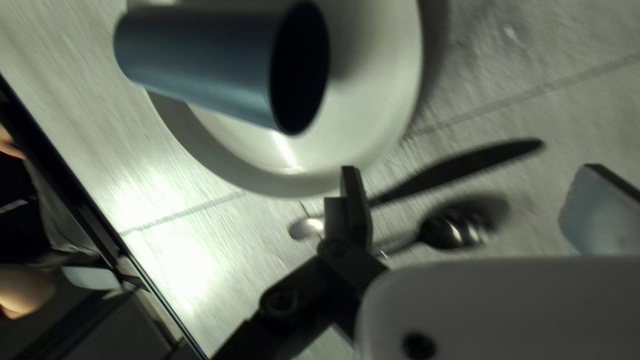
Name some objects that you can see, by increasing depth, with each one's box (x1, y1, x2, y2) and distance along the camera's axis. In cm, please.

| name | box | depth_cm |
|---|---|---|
| dark blue cup | [114, 1, 330, 135] | 21.9 |
| white plate | [152, 0, 422, 197] | 27.9 |
| metal spoon | [288, 139, 543, 240] | 28.9 |
| metal spoon | [372, 210, 493, 258] | 30.4 |

